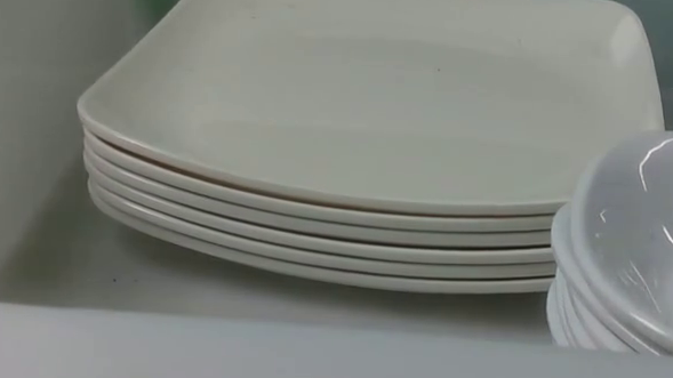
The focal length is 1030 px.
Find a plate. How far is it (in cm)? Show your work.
Position in the image: (318, 88)
Edge pixels: (119, 63), (663, 124)
Size in the image = √((663 - 119)² + (124 - 63)²) = 547 px
Real size ≈ 24.4 cm
Depth = focal length × real size / size in the image = 1030 × 24.4 / 547 = 45.9 cm
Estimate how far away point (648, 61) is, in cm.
49.5
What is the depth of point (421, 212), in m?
0.376
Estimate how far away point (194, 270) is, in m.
0.421
